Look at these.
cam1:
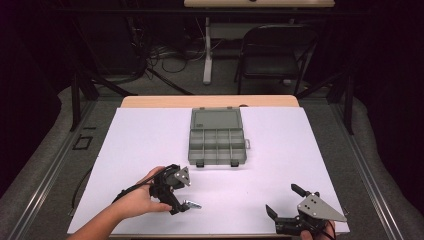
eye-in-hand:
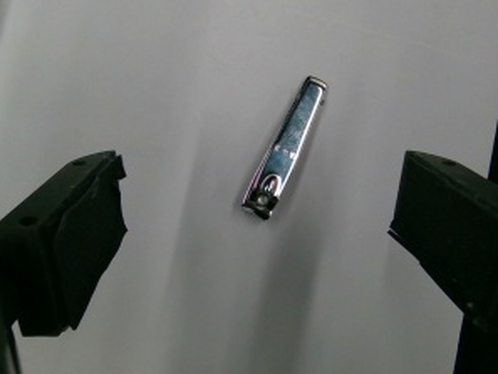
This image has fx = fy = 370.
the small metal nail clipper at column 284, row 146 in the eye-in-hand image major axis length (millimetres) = 57
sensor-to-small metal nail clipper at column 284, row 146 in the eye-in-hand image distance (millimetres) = 134
